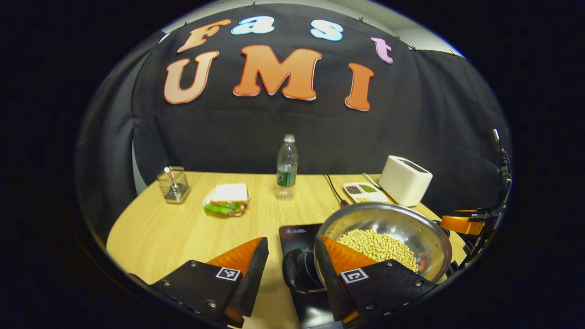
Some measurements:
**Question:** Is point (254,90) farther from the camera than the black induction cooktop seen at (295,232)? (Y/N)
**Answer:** Y

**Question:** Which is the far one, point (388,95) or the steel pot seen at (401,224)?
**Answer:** Point (388,95) lies farther out.

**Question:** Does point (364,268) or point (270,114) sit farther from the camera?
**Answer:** Point (270,114) sits farther back.

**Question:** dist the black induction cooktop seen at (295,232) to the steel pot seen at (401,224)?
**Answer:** 22.7 centimetres or so.

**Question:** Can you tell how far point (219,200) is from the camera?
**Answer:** Around 34.9 centimetres.

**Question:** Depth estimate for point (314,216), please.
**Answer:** Roughly 38.0 centimetres.

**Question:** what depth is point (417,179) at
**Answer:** The depth is 33.3 centimetres.

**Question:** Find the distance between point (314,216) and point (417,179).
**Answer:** Estimated: 35.4 centimetres.

